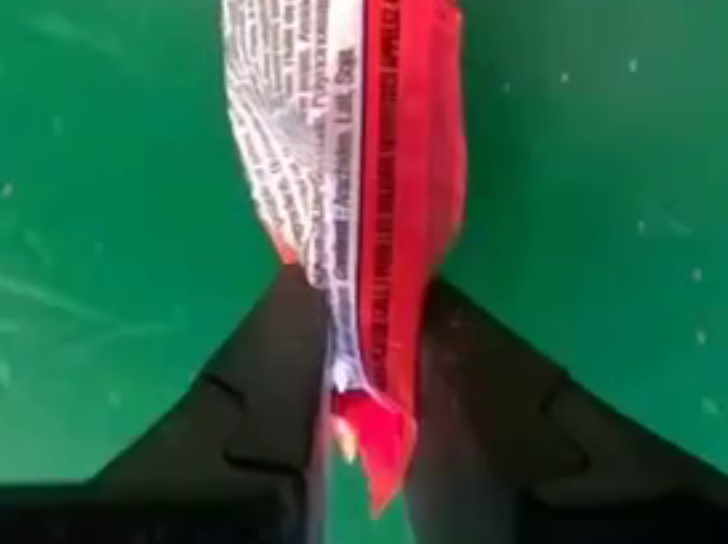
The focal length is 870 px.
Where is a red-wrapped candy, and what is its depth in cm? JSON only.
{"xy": [350, 68], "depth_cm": 9.2}
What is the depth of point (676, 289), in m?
0.113
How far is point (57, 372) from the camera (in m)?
0.124
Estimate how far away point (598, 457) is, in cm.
6.2
